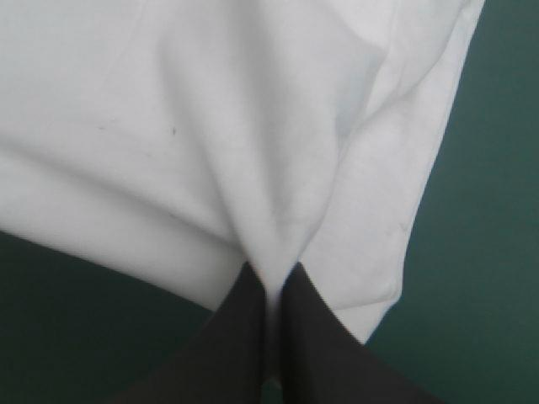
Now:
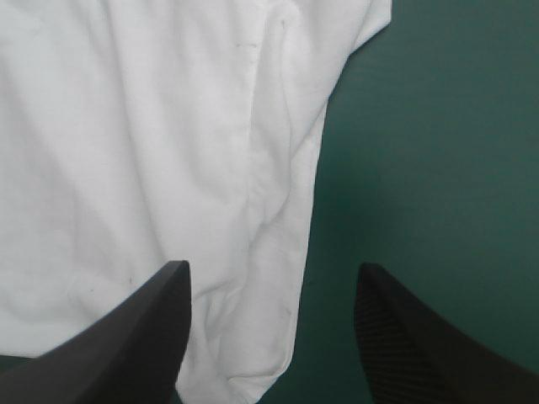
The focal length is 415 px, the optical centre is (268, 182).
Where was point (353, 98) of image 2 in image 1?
[491, 85]
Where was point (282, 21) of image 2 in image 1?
out of view
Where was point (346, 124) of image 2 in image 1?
[475, 115]
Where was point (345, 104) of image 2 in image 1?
[480, 91]
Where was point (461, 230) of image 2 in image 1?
out of view
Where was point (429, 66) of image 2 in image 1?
out of view
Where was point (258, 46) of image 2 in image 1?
out of view
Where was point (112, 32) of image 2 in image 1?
out of view
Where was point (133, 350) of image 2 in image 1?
on the gripper
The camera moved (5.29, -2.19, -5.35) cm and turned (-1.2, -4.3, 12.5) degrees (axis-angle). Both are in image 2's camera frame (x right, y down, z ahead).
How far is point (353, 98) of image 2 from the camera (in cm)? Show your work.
Match in image 1: (491, 85)
Lens distortion: small
With the camera's turn undone = (491, 85) rotated by (1.2, 4.3, -12.5) degrees = (505, 20)
Parallax in x = 505 - 353 = 152 px
Pixels from centre = 505 - 268 = 237 px
Depth = (focal length * move right - pixels from centre * move ahead) / parallax = (415 * 5.29 - 237 * (-5.35)) / 152 = (2195.35 - (-1267.95)) / 152 = 3463.3 / 152 = 22.8 cm
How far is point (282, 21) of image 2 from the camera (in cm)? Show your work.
Match in image 1: out of view, so can't triangulate
Depth by eye ~ 21.4 cm
